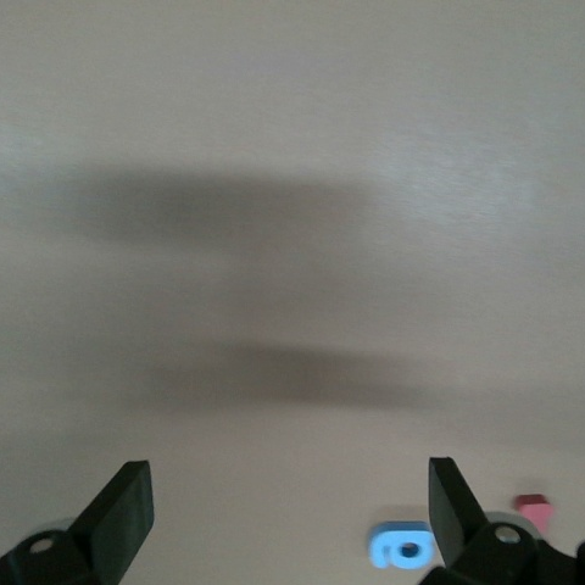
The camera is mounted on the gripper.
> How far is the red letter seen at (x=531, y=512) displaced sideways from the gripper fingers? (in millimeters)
Something like 122mm right.
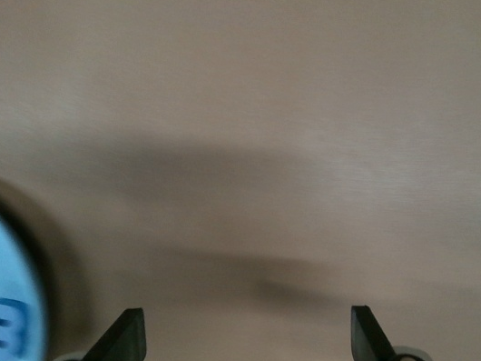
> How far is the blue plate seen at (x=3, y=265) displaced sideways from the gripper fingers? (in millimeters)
Something like 161mm left.
